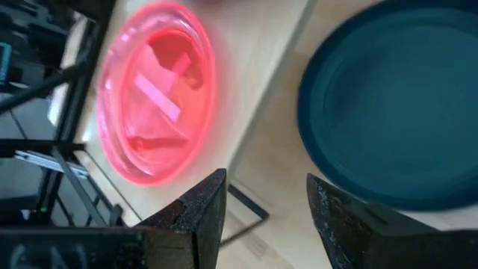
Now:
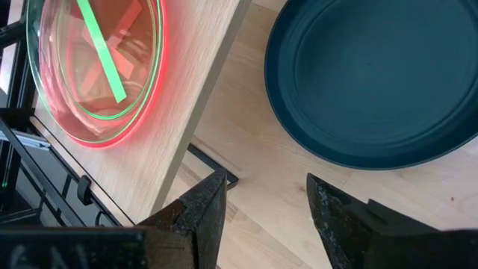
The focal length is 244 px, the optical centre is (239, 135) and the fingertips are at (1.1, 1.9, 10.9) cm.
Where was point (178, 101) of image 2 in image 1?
[222, 144]
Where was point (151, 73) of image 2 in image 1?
[201, 119]
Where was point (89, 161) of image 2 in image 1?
[133, 194]
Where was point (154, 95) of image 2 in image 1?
[201, 138]
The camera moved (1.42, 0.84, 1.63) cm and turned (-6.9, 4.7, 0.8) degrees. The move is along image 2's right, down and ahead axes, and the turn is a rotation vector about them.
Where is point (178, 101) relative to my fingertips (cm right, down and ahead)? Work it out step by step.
Match in image 1: (222, 144)
Lens distortion: small
Without the rotation = (222, 144) rotated by (6.9, -4.7, -0.8) degrees = (202, 115)
Parallax in x = 202 - 178 = 24 px
Pixels from centre = 202 - 239 = -37 px
Depth = (focal length * move right - pixels from centre * move ahead) / parallax = (244 * 1.42 - (-37) * 1.63) / 24 = (346.48 - (-60.31)) / 24 = 406.79 / 24 = 16.9 cm
Right of the camera = (x - centre x) * depth / focal length = (178 - 239) * 16.9 / 244 = -4.2 cm
Down from the camera = (y - centre y) * depth / focal length = (101 - 135) * 16.9 / 244 = -2.4 cm
From the fingertips = (right, down, depth) - fingertips = (-4.2, -2.4, 16.9) - (1.1, 1.9, 10.9) = (-5.3, -4.3, 6.0) cm
Between the fingers? no
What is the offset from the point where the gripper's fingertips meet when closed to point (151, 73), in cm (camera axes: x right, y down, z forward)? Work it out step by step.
Match in image 1: (201, 119)
Lens distortion: small
Without the rotation = (201, 119) rotated by (6.9, -4.7, -0.8) degrees = (179, 89)
Parallax in x = 179 - 151 = 28 px
Pixels from centre = 179 - 239 = -60 px
Depth = (focal length * move right - pixels from centre * move ahead) / parallax = (244 * 1.42 - (-60) * 1.63) / 28 = (346.48 - (-97.8)) / 28 = 444.28 / 28 = 15.9 cm
Right of the camera = (x - centre x) * depth / focal length = (151 - 239) * 15.9 / 244 = -5.7 cm
Down from the camera = (y - centre y) * depth / focal length = (73 - 135) * 15.9 / 244 = -4.0 cm
From the fingertips = (right, down, depth) - fingertips = (-5.7, -4.0, 15.9) - (1.1, 1.9, 10.9) = (-6.8, -5.9, 5.0) cm
Between the fingers? no
